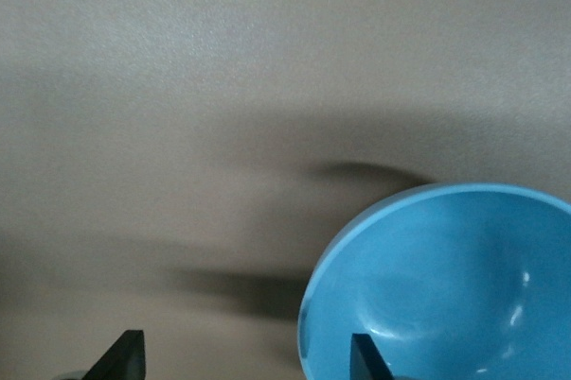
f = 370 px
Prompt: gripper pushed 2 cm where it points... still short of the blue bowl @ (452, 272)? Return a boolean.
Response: true

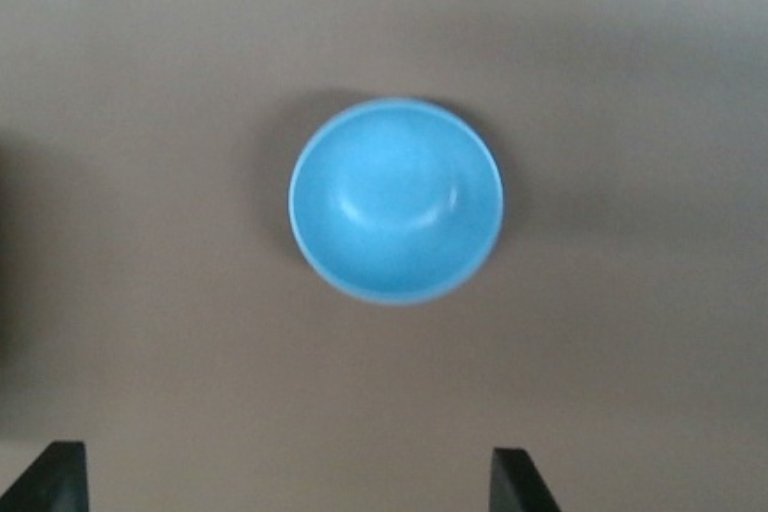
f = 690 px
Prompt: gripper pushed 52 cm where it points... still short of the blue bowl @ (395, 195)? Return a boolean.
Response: false

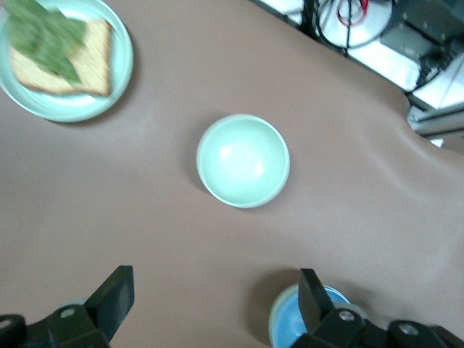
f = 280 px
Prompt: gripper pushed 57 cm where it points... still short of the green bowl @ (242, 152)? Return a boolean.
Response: false

